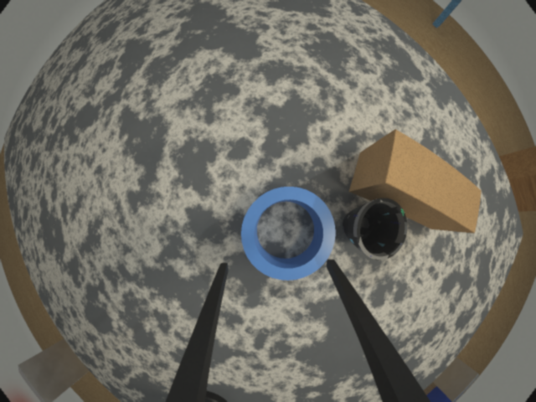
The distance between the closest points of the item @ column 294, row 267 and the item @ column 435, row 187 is 2.0 in.
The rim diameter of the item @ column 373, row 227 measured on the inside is 2.3 in.
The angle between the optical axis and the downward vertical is 3°.
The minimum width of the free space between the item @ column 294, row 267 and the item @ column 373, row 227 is 0.7 in.
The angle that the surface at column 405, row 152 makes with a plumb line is 90°.
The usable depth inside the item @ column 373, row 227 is 2.8 in.
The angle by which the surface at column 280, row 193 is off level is 0°.
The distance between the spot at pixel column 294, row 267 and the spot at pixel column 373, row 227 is 4.9 in.
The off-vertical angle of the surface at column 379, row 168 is 0°.
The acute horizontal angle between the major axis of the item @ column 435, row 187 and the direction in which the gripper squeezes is 21°.
